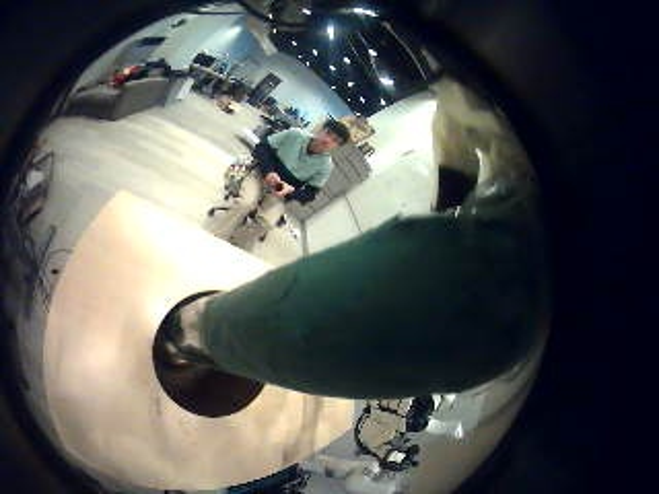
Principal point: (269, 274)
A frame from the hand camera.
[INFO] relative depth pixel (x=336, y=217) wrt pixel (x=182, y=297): 156.9 cm
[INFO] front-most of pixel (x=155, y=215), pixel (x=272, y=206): pixel (x=155, y=215)
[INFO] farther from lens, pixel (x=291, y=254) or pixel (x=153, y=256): pixel (x=291, y=254)
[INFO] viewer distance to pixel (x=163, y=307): 29.8 cm
